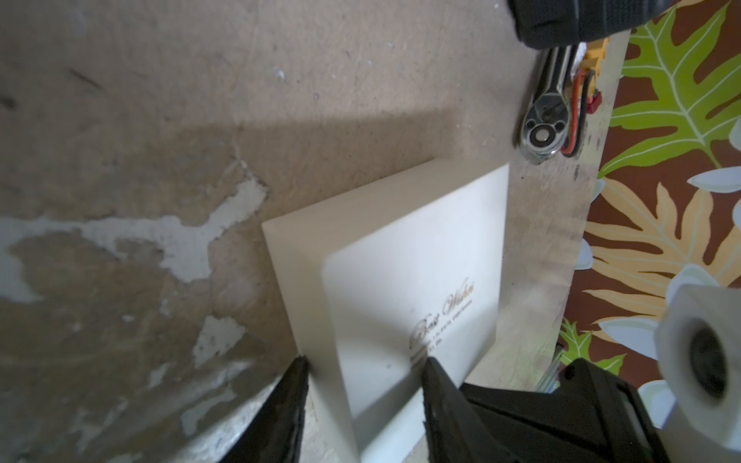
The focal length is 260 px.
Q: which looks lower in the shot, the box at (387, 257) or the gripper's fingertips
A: the gripper's fingertips
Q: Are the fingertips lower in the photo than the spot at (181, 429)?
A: no
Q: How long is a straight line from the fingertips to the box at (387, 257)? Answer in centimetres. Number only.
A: 5.0
